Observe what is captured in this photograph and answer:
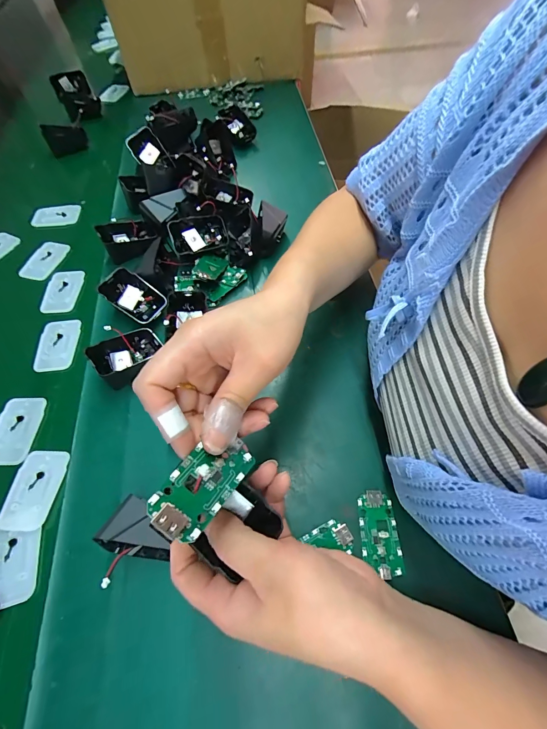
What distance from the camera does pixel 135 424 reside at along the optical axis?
32.8cm

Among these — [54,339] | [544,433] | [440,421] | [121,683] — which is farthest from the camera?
[54,339]

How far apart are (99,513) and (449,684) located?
0.268m

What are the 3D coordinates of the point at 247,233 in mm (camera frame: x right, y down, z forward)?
(-34, -172, 422)

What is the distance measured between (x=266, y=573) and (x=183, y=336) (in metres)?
0.126

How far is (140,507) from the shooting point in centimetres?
25.6

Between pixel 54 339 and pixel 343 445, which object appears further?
pixel 54 339

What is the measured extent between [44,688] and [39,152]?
0.742 meters

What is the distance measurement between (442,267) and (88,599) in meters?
0.353

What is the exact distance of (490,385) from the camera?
177 millimetres

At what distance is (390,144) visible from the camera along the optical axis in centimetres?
26.1

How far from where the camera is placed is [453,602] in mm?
235

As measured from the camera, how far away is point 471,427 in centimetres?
18.9

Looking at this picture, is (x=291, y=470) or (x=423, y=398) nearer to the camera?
(x=423, y=398)

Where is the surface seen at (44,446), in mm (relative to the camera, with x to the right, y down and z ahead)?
(-227, 81, 319)

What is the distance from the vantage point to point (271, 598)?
149mm

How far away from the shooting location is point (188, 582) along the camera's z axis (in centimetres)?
17.8

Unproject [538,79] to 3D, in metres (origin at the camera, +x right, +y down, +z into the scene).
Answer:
(0.132, -0.142, 0.160)

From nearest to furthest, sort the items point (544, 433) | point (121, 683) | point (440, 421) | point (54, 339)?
point (544, 433) → point (440, 421) → point (121, 683) → point (54, 339)

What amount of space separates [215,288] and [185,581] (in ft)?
1.012

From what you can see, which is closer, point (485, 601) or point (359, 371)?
point (485, 601)

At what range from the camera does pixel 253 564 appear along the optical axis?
15.8 centimetres

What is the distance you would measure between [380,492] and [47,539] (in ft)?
0.953
